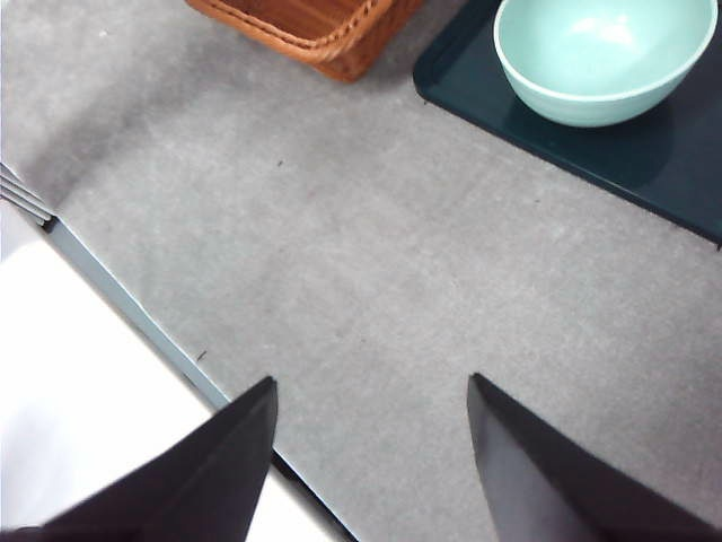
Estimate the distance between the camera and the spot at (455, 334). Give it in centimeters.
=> 31.1cm.
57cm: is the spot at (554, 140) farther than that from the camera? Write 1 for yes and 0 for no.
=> 0
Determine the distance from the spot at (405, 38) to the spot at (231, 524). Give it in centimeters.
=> 40.2cm.
